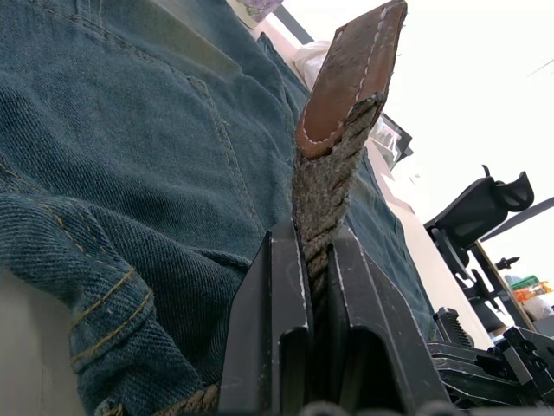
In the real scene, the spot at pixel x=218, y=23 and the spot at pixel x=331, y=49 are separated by 31.1 centimeters, point to point.
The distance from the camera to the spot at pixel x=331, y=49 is 9.4 centimeters.
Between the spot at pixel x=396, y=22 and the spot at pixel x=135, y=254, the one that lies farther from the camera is the spot at pixel x=135, y=254.
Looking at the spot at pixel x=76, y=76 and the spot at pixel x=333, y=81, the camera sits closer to the spot at pixel x=333, y=81.
